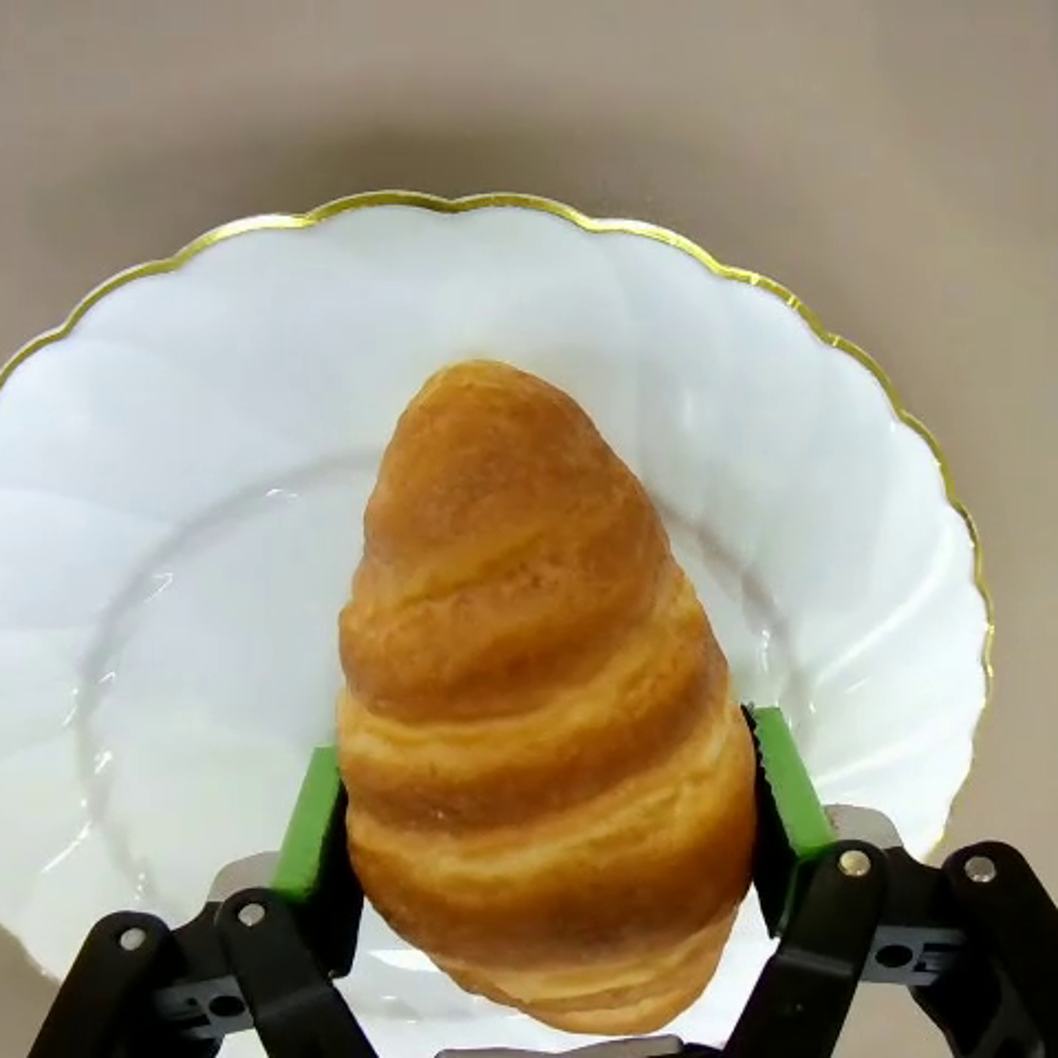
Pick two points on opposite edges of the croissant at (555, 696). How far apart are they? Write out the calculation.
Real size ≈ 5.9 cm
Opposite edges: (340, 696), (732, 696)
Size in pixels = 732 − 340 = 392 px
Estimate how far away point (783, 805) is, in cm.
10.9
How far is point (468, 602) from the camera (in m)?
0.099
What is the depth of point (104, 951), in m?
0.088
